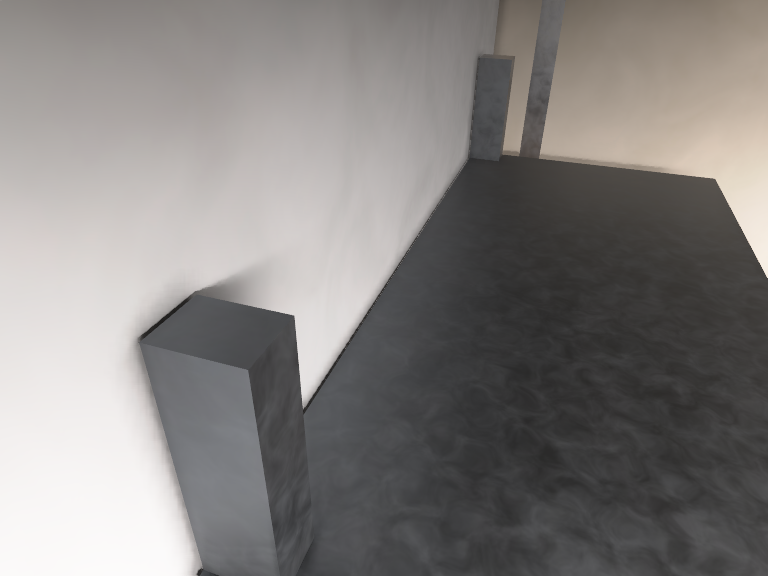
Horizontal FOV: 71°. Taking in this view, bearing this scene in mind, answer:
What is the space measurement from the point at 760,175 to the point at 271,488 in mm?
2707

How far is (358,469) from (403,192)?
0.804 meters

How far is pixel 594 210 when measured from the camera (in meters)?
1.915

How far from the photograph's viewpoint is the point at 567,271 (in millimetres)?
1540

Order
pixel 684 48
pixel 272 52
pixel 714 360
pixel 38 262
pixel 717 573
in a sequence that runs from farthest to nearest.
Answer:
pixel 684 48
pixel 714 360
pixel 717 573
pixel 272 52
pixel 38 262

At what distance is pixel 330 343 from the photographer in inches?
45.21

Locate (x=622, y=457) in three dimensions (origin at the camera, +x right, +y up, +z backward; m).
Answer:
(0.430, -0.305, -0.969)

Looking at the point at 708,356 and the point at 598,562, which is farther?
the point at 708,356

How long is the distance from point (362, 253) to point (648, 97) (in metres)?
1.910

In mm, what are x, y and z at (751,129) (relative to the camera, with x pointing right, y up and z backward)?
(1628, 702, -2382)

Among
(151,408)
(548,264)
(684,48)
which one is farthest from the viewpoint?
(684,48)

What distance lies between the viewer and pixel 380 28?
109.2cm

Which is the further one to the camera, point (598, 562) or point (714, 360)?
point (714, 360)

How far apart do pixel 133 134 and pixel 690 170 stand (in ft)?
8.758

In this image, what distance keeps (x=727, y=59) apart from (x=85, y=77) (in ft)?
8.620

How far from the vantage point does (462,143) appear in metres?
2.217

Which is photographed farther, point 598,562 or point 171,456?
point 598,562

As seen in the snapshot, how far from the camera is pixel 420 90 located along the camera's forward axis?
1.462 meters

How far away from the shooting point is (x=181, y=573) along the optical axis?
2.447 feet

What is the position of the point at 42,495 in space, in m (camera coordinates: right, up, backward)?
(-0.313, -0.190, -0.493)

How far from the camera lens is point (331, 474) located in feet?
3.047

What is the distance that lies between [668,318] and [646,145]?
4.978 ft

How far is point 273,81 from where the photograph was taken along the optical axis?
741mm
